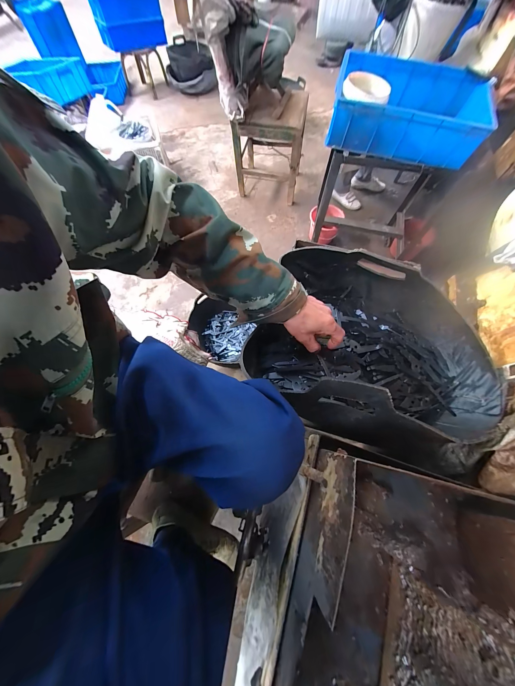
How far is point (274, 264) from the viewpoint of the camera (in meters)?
0.34

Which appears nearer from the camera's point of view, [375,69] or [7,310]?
[7,310]

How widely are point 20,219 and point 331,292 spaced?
502 mm

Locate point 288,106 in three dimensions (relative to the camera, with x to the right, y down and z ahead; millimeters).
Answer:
(192, -1467, 1445)

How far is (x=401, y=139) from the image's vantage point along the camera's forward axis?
32.73 inches

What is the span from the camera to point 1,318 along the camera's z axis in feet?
0.55

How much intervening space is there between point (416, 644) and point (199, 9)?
2.04 m

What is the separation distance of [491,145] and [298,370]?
4.927 feet

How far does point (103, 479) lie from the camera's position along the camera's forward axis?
27.8 centimetres

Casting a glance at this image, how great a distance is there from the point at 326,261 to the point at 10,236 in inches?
18.77

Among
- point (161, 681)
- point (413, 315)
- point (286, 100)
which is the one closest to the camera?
point (161, 681)

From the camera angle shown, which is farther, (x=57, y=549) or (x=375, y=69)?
(x=375, y=69)

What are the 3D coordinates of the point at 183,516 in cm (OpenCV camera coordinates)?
(-17.1, 40.1, 53.8)

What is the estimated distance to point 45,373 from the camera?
195mm

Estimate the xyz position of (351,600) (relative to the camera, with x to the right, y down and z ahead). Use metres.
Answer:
(0.151, 0.414, 0.375)

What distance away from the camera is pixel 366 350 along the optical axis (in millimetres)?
462

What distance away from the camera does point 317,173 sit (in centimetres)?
190.5

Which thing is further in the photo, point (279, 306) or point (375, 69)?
point (375, 69)

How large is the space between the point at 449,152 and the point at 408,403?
0.99 metres

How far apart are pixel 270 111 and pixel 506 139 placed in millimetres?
1199

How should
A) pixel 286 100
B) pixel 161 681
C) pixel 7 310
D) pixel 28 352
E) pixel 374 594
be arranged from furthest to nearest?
pixel 286 100 → pixel 374 594 → pixel 161 681 → pixel 28 352 → pixel 7 310

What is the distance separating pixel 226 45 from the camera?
42.64 inches

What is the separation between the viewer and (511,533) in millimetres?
316
